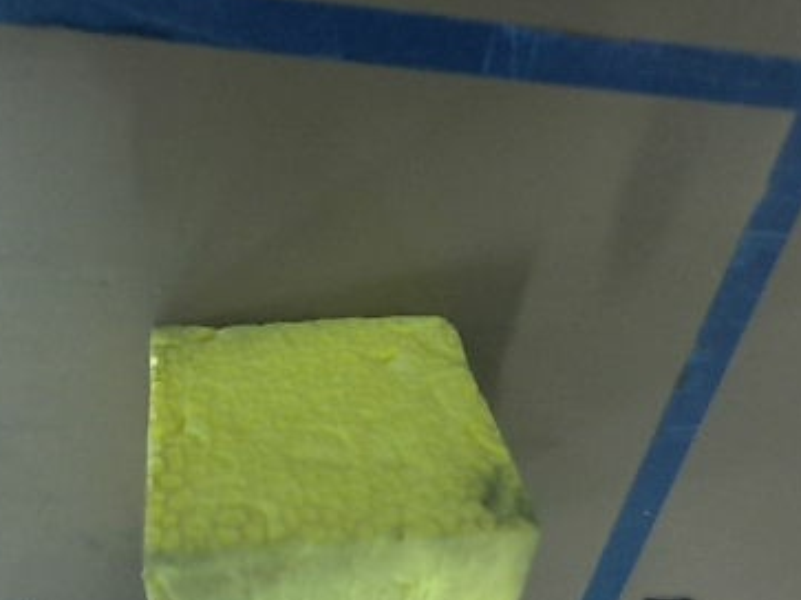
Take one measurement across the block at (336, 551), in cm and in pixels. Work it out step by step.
Actual size ≈ 5.9 cm
Endpoints: (145, 561), (535, 542)
Size in pixels = √((535 − 145)² + (561 − 542)²) = 390 px
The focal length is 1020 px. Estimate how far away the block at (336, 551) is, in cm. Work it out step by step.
Distance = focal length × actual size ÷ size in pixels = 1020 × 5.9 ÷ 390 = 15.4 cm
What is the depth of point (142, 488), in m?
0.221
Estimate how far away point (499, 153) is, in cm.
18.8
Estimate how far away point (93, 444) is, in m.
0.214
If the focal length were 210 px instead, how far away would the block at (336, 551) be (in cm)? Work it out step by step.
Distance = focal length × actual size ÷ size in pixels = 210 × 5.9 ÷ 390 = 3.2 cm
